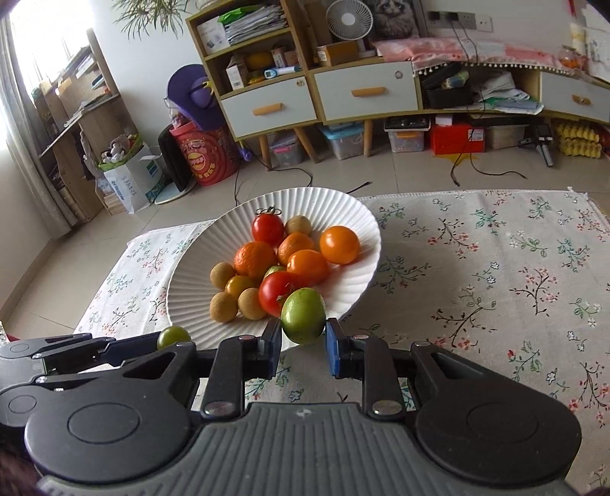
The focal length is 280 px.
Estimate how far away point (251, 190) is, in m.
1.16
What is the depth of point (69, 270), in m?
1.27
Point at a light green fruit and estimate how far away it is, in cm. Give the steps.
Position in the image: (302, 315)
Endpoints: (297, 289), (307, 343)
Span in pixels = sqrt((307 - 297)^2 + (343 - 289)^2) = 55 px
True span: about 2.8 cm
Distance = focal length * true span / span in pixels = 280 * 2.8 / 55 = 14.3 cm
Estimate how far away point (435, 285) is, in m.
0.23
